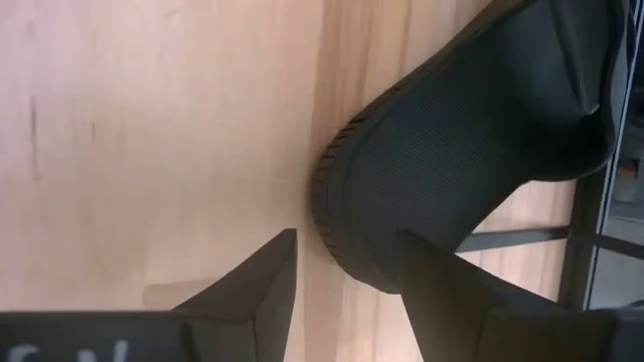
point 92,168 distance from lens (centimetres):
11
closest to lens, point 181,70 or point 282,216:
point 181,70
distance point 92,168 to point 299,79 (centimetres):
9
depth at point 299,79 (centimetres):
14
